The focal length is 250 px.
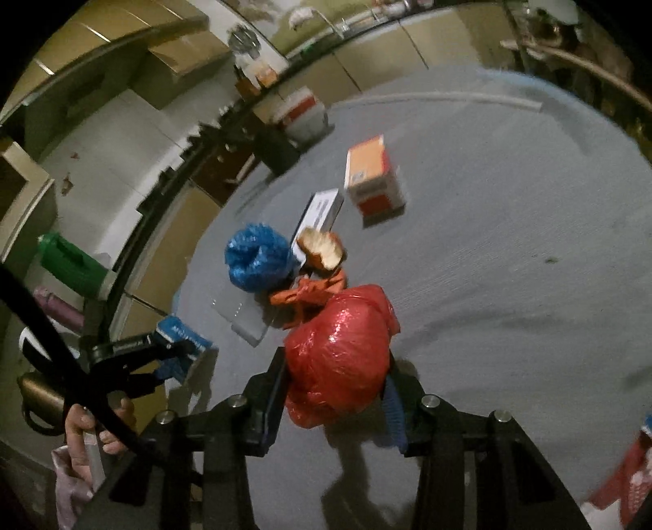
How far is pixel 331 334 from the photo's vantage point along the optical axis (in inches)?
4.20

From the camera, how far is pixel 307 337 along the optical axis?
0.376ft

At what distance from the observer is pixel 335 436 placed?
16.3cm

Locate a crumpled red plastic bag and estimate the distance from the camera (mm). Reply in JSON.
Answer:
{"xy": [342, 354], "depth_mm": 101}

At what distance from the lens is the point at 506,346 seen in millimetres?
125

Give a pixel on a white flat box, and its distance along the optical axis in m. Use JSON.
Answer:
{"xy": [321, 212], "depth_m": 0.285}

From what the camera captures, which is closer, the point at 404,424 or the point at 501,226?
the point at 404,424

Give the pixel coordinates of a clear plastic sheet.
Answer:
(244, 318)

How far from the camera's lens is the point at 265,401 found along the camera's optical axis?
0.081m

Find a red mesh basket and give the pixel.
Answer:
[628, 473]

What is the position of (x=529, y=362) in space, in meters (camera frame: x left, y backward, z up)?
(-0.120, -0.110, -0.046)

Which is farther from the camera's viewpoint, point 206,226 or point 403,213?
point 206,226

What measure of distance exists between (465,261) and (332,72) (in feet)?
4.810

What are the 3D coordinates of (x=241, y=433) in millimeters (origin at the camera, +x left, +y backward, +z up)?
(29, -68, -48)

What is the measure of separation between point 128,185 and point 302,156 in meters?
1.130

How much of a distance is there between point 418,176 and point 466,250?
117 millimetres

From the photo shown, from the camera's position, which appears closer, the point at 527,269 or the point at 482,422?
the point at 482,422

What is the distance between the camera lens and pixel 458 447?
0.178ft

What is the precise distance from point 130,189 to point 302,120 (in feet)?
3.709

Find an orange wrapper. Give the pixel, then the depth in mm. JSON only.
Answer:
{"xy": [306, 297], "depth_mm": 215}

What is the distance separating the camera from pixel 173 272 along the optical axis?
619 mm

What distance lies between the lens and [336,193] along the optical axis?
286 mm

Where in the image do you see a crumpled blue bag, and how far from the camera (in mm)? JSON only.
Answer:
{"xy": [256, 256], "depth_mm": 226}
